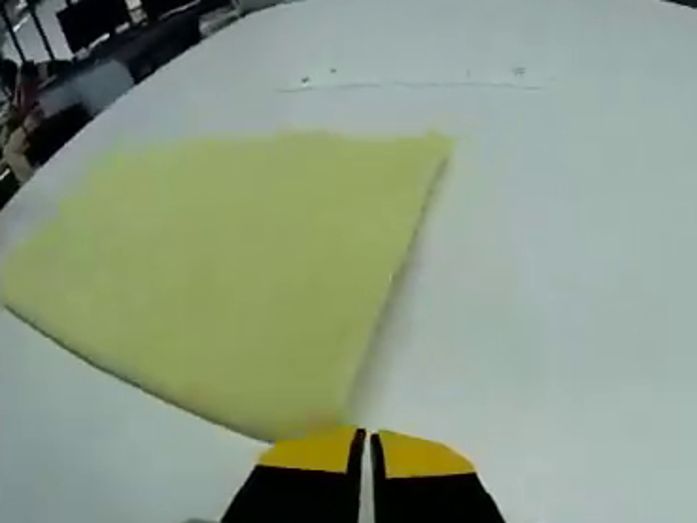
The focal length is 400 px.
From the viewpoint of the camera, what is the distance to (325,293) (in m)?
0.195

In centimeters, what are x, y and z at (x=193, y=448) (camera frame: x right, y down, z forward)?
(-6.9, 8.4, 15.5)

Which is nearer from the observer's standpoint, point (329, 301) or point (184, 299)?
point (329, 301)

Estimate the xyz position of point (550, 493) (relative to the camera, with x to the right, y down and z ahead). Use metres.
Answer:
(0.071, 0.084, 0.112)

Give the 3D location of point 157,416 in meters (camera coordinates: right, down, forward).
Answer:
(-0.093, 0.076, 0.169)

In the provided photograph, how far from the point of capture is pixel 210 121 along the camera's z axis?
0.399 meters

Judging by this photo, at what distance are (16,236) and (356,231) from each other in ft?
1.440

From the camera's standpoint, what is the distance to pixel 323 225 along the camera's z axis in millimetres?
230

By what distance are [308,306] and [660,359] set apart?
0.547ft

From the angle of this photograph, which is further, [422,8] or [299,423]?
[422,8]

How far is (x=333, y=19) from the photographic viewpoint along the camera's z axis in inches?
24.61

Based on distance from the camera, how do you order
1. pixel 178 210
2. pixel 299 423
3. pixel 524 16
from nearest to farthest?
pixel 299 423, pixel 178 210, pixel 524 16

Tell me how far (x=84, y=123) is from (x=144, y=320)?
2.498 meters

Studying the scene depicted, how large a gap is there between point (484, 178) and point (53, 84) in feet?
9.122

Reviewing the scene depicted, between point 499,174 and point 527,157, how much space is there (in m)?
0.028

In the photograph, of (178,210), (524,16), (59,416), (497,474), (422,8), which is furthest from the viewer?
(422,8)

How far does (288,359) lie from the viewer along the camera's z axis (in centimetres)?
17.5

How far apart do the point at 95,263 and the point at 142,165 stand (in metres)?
0.142

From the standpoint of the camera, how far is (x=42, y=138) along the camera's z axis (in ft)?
6.706

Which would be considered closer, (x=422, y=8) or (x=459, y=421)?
(x=459, y=421)

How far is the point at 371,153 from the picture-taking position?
0.894 feet

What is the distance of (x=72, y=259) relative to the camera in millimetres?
281

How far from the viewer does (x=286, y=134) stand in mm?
326
